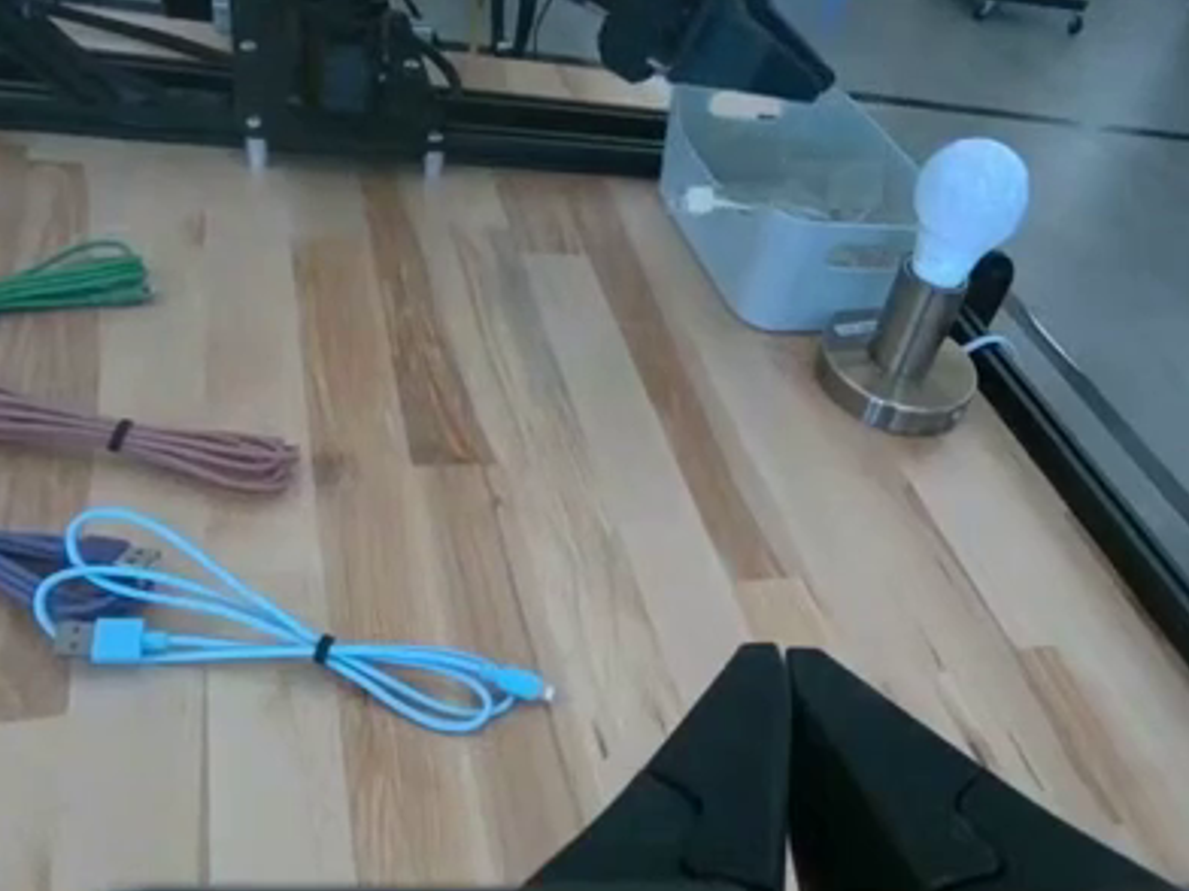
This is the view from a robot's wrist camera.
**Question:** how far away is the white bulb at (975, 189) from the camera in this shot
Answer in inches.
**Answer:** 19.8

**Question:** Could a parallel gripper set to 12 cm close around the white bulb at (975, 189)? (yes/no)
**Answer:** yes

